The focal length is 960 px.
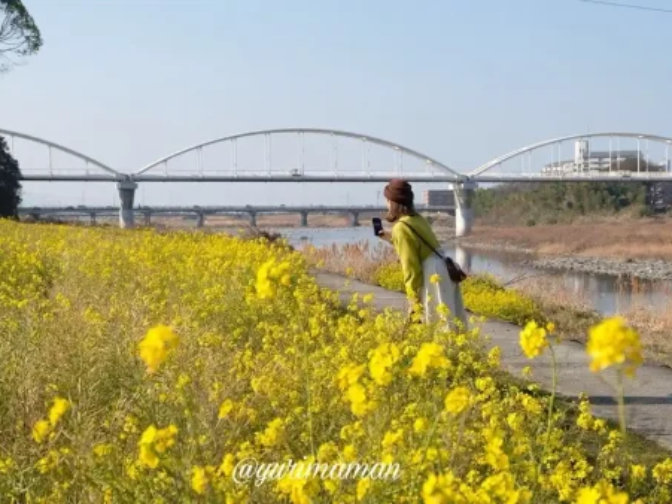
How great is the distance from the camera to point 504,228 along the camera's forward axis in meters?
74.6

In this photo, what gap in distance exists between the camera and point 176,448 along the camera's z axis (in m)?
2.67

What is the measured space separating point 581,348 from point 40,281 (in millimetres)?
4497

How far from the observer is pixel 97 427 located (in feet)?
11.0

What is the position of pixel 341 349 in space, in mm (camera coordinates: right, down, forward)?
(27, 449, 4399)

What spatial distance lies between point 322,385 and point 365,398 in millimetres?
1556

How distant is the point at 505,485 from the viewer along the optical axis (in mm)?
2141

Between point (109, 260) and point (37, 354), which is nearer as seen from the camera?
point (37, 354)

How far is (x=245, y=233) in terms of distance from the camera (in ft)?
74.2

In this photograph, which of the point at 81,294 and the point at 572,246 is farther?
the point at 572,246

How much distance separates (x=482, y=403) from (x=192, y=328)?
1.61 metres

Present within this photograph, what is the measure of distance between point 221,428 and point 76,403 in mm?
827

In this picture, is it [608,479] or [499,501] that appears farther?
[608,479]

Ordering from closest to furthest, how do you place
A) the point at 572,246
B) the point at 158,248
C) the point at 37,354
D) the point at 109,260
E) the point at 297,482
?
the point at 297,482 → the point at 37,354 → the point at 109,260 → the point at 158,248 → the point at 572,246

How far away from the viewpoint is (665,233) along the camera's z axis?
54.3m

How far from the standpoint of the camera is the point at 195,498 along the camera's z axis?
7.81ft

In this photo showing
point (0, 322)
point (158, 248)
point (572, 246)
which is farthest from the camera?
point (572, 246)

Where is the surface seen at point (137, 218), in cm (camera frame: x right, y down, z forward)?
(-1614, -273, 7765)

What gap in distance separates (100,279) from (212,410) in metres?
4.63

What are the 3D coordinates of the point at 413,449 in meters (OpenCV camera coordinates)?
(0.21, 0.54, 2.62)

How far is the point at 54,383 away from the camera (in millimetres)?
3852

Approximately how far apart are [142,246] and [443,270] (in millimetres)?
6809

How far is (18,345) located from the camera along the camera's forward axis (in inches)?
167
